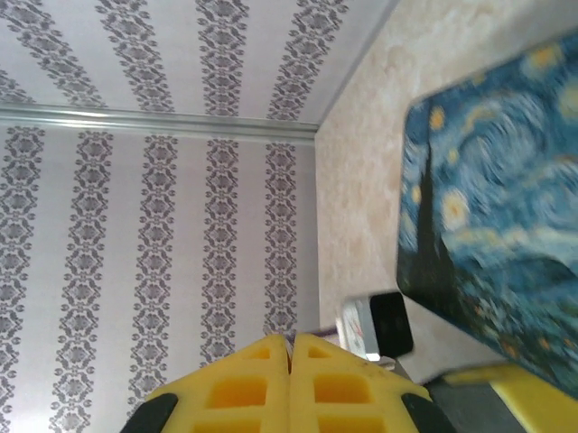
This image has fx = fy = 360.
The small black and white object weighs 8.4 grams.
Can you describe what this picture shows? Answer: A yellow gripper is held over a pale marbled surface with a small black and white object and a flat item printed with a swirling blue and yellow painting, beside a wall with patterned stripes.
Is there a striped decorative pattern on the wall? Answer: Yes, there is.
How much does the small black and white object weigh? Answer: It weighs 8.4 grams.
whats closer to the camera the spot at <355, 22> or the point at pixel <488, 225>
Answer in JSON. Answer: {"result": "point at pixel <488, 225>"}
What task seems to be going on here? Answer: The gripper seems to be near a small black and white object, perhaps to pick it up.
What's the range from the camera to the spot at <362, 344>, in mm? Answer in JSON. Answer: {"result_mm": 214}
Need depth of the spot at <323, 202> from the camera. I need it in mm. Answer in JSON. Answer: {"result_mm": 703}
